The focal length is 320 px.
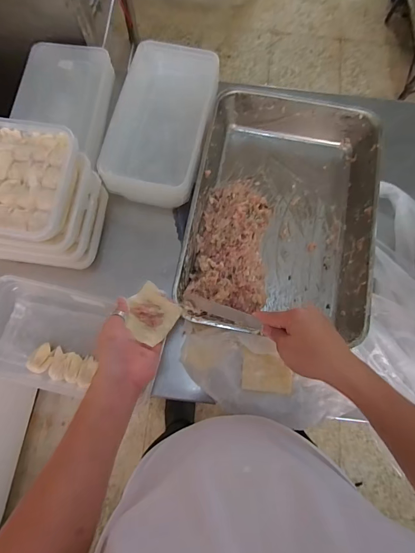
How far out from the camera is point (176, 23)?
2.162 m

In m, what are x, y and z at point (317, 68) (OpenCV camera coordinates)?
(0.677, -1.278, 1.996)

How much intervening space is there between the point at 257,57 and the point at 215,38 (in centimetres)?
33.3

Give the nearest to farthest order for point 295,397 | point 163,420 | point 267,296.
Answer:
point 295,397 → point 267,296 → point 163,420

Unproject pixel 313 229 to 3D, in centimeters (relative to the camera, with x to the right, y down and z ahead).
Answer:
(22.3, -10.0, 68.5)

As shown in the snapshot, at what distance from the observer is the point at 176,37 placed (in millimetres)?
2131

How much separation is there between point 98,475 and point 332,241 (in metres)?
0.573

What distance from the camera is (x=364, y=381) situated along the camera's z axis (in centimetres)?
38.7

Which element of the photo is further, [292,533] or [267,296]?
[267,296]

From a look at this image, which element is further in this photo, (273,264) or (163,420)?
(163,420)

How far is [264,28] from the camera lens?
2.092 meters

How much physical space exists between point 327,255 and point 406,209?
171 millimetres

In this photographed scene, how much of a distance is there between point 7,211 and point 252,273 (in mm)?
402

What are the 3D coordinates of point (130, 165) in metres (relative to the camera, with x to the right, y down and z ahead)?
(-0.156, -0.223, 0.654)

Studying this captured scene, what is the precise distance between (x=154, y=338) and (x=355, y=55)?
7.515ft

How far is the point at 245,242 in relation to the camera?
612 mm

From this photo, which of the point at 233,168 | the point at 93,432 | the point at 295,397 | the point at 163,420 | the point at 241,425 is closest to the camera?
the point at 93,432

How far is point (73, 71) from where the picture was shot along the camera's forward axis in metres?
0.735

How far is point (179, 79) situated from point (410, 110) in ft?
1.916

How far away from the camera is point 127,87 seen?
676 millimetres

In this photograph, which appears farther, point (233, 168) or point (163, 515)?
point (233, 168)

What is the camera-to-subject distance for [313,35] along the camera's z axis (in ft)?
6.755

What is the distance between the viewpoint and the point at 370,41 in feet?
6.538
